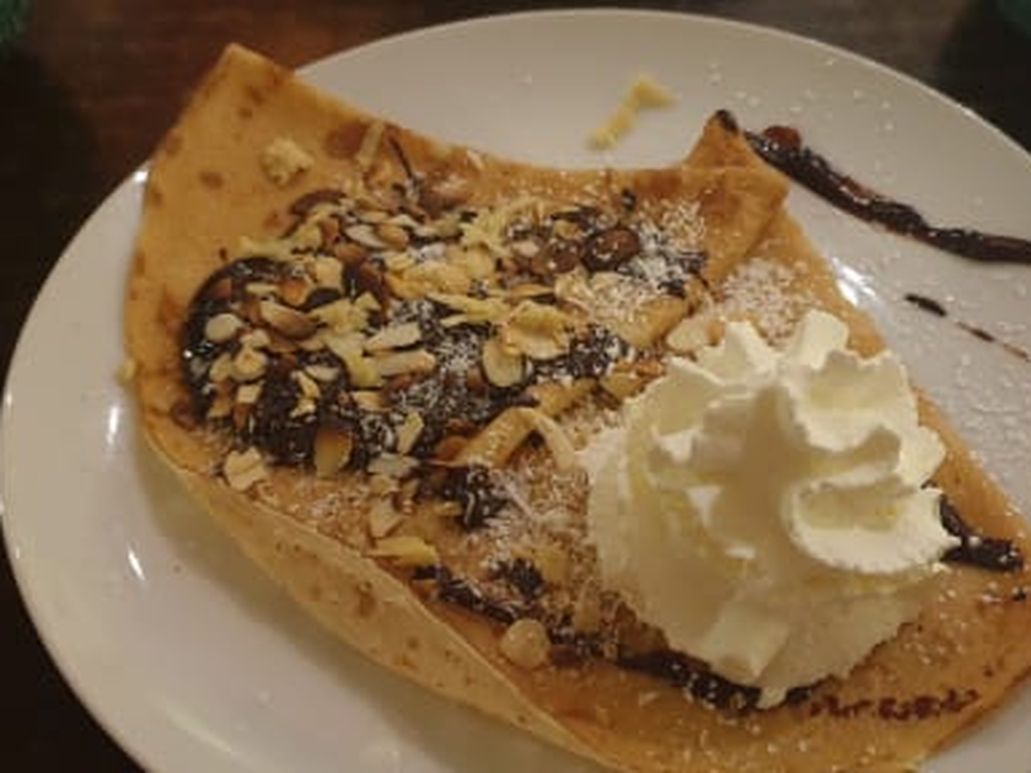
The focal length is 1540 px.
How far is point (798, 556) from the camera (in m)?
0.295
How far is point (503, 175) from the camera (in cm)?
39.3
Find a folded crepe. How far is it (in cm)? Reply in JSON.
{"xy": [473, 409], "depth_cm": 34.4}
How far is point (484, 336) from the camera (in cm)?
35.3
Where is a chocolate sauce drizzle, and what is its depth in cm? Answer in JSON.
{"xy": [900, 213], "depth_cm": 39.5}
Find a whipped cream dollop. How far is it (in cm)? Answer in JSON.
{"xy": [771, 505], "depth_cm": 29.5}
